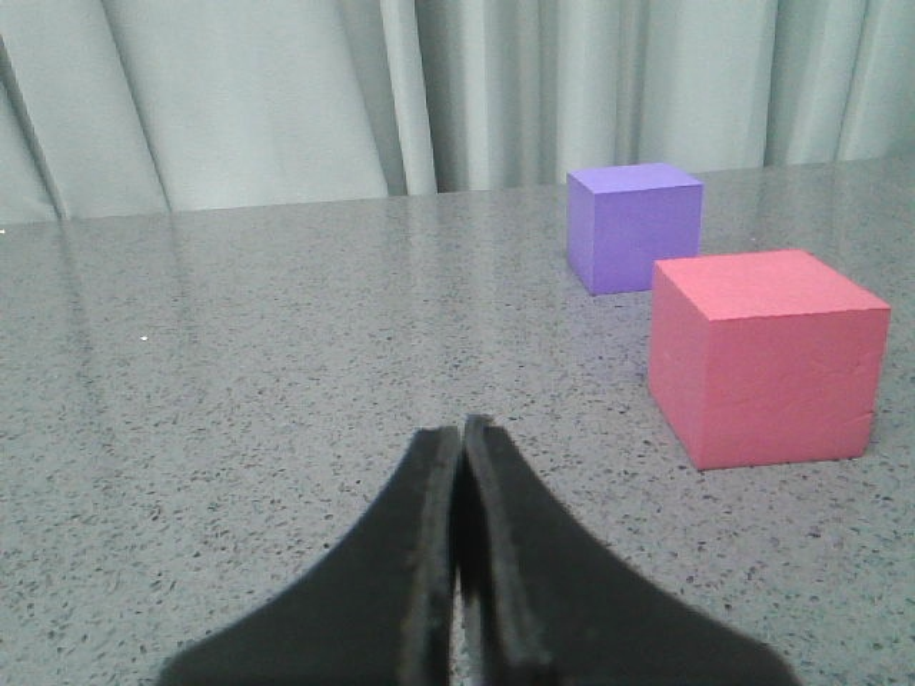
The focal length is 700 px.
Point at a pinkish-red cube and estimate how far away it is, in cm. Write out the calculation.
Position in the image: (767, 342)
Edge pixels: (649, 366), (883, 349)
Apparent size = sqrt((883 - 649)^2 + (366 - 349)^2) = 235 px
True size: about 8.3 cm
Depth = focal length * true size / apparent size = 700 * 8.3 / 235 = 24.7 cm
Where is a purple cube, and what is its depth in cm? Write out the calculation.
Position in the image: (634, 215)
Edge pixels: (568, 228), (699, 228)
Apparent size = 699 - 568 = 131 px
True size: about 7.7 cm
Depth = focal length * true size / apparent size = 700 * 7.7 / 131 = 41.1 cm
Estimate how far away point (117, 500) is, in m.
0.255
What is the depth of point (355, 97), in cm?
60.4
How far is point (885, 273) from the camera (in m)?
0.405
